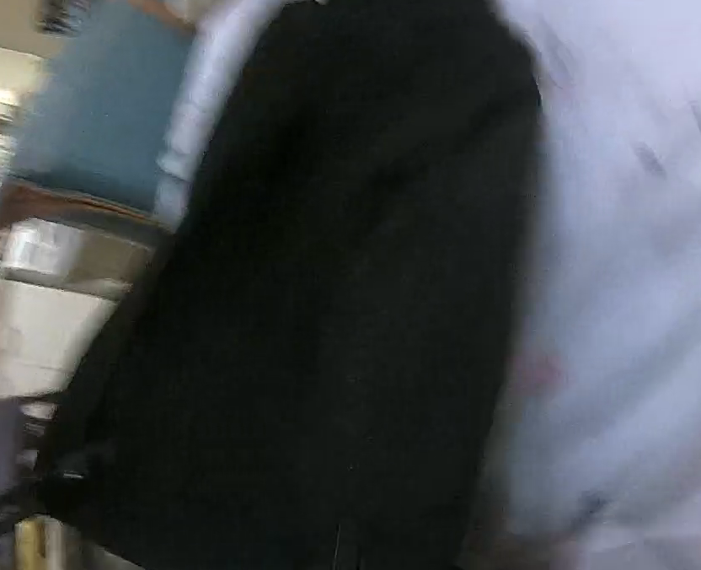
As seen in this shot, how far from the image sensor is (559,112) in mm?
186

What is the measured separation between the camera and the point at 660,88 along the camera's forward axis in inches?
5.91

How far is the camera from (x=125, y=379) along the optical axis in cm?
22.8

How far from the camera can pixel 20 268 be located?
236.3 cm

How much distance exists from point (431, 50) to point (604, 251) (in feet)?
0.41

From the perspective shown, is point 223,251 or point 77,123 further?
point 77,123

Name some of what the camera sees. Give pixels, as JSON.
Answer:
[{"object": "black pants", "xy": [332, 301]}]

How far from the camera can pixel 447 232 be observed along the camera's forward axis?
0.565ft

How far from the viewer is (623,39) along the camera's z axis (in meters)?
0.17

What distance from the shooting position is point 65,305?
95.72 inches

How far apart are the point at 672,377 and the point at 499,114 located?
4.64 inches

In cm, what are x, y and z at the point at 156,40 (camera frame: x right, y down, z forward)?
(-27.7, -36.5, 65.7)

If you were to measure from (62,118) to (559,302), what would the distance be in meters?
0.52

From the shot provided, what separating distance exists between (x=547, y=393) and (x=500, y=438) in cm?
2.3

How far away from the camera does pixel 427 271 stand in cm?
16.8

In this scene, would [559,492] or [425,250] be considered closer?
[559,492]

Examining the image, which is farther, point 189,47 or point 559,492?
point 189,47

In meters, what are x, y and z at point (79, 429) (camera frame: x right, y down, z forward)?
(-0.135, 0.065, 0.224)
